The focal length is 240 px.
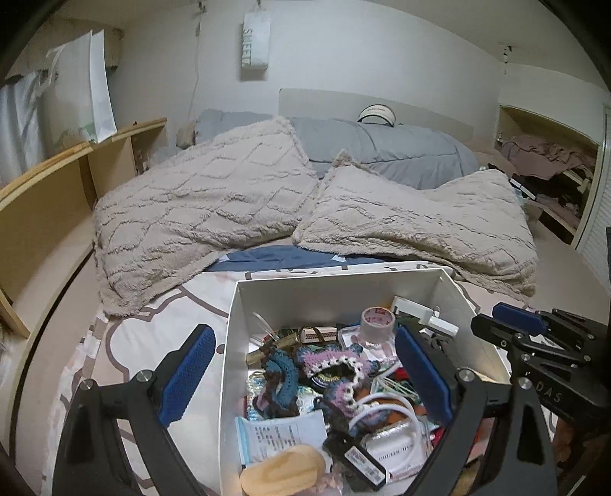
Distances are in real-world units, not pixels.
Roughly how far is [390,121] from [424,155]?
0.640ft

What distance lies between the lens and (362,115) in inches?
32.00

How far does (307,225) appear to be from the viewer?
55.0 centimetres

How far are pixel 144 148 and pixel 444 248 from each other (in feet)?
4.31

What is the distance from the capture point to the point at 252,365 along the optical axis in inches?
12.18

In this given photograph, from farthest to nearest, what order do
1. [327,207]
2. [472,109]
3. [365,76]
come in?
[472,109] → [365,76] → [327,207]

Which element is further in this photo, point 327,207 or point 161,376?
point 327,207

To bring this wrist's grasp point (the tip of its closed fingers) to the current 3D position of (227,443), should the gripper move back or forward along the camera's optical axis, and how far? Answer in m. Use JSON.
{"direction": "forward", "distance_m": 0.021}

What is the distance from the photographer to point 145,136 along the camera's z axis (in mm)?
847

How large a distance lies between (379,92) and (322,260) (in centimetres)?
96.7

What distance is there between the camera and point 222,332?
1.148ft

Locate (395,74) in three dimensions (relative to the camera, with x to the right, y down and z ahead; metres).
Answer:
(0.452, -0.928, 0.816)

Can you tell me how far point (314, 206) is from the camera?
605 mm

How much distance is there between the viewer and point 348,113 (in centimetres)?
94.0

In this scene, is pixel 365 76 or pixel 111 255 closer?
pixel 111 255

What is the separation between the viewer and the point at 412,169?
2.497 feet

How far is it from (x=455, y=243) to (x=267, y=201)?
464mm

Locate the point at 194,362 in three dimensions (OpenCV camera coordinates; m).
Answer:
(-0.048, 0.044, 0.088)

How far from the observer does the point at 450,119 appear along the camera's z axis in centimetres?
95.3

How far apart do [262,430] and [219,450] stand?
60 mm

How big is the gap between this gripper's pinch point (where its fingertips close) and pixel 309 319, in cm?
21.9

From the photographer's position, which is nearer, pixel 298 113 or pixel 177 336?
pixel 177 336

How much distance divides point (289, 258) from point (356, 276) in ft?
0.71

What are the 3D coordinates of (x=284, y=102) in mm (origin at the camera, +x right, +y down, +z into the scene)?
(-85, -727, 890)

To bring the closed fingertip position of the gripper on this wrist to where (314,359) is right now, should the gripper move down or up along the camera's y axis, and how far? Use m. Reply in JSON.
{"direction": "down", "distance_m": 0.074}

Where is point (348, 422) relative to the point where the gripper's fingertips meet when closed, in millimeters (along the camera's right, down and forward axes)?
(43, 117, 50)

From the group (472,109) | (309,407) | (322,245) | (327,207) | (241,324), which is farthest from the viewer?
(472,109)
